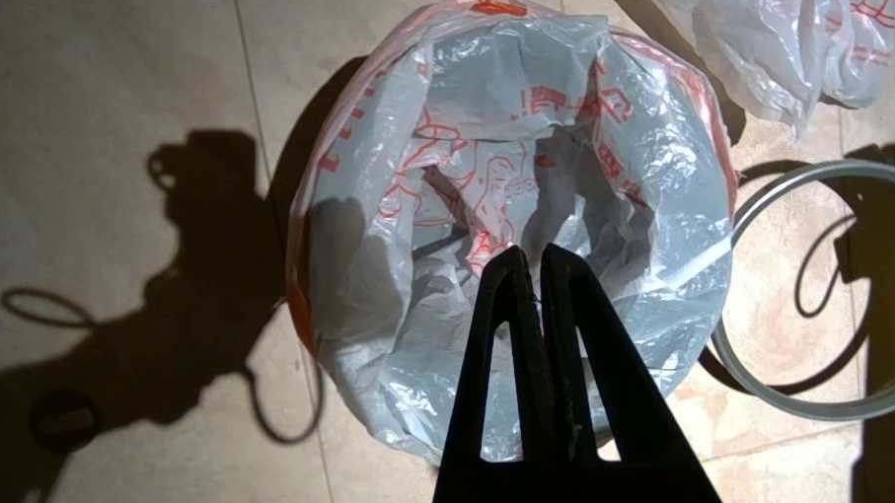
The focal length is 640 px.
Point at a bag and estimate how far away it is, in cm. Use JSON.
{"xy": [523, 131], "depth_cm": 41.5}
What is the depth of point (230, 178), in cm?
59.5
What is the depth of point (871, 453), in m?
0.753
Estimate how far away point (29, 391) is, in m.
0.586
